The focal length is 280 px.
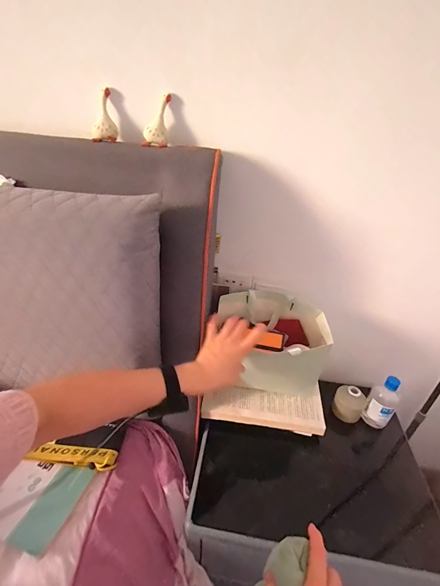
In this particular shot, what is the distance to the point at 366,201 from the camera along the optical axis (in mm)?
626

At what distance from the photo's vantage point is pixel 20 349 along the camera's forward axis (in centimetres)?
54.7

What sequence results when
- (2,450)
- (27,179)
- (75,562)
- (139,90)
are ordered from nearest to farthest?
(2,450), (75,562), (139,90), (27,179)

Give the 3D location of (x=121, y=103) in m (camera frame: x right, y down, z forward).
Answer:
(-0.189, -0.363, 0.543)

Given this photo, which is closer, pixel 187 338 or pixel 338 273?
pixel 187 338

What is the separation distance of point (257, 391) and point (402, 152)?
603 millimetres

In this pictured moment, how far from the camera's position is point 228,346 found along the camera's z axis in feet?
1.64

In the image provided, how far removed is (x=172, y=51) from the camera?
0.53m

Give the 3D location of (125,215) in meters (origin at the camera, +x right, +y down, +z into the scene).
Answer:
(-0.142, -0.117, 0.428)

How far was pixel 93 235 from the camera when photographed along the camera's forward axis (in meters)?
0.43

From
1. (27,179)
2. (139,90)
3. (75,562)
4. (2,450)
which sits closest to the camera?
(2,450)

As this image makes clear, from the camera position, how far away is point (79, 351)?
0.53 meters

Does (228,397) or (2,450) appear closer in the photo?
(2,450)

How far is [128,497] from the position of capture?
1.701 feet

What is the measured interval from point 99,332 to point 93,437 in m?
0.23

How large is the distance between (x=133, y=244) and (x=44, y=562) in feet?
1.65

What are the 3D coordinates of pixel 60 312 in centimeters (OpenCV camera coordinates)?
(-28.3, 3.5, 50.4)

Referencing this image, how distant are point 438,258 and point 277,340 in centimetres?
38.8

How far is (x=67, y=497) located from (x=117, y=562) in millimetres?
133

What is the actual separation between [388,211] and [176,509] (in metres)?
0.76

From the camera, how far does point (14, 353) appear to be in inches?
21.68

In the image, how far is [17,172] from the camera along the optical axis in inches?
23.90

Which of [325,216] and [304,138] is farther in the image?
[325,216]
